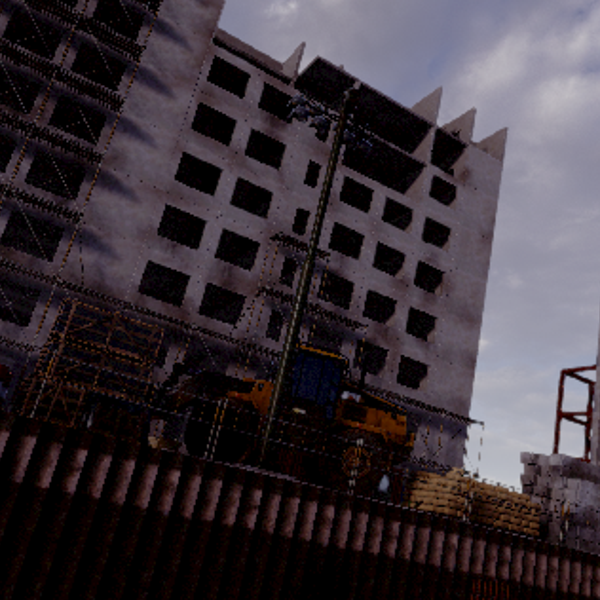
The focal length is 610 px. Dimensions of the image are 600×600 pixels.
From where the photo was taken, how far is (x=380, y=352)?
47.4m

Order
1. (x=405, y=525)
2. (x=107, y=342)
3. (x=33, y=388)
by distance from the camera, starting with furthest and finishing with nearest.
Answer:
1. (x=405, y=525)
2. (x=107, y=342)
3. (x=33, y=388)

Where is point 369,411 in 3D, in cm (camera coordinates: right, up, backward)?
(222, -355, -1932)

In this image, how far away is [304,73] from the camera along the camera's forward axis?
49.7 meters

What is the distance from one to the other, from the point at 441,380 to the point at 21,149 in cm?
3328

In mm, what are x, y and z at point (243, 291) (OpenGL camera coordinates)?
(-3750, 568, -40977)

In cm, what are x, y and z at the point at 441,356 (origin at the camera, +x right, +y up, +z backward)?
(1124, -445, -4790)

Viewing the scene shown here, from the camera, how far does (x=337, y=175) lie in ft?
152

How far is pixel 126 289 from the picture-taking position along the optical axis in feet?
123

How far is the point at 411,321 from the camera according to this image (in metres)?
52.1

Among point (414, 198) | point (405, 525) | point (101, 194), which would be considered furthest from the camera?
point (414, 198)

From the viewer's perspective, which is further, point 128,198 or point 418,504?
point 128,198

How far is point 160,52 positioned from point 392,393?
28294 millimetres

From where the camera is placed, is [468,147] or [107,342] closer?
[107,342]

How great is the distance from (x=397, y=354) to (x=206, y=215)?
1759 centimetres

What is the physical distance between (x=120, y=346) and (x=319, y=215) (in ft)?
21.4

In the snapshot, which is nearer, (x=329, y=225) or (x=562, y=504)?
(x=562, y=504)

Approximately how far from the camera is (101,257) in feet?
121

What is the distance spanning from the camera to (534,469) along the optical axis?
21.6 m

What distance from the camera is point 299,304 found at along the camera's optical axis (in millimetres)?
16179

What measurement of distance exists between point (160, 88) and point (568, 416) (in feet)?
143

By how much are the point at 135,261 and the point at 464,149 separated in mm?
31782

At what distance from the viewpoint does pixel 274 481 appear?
14267mm
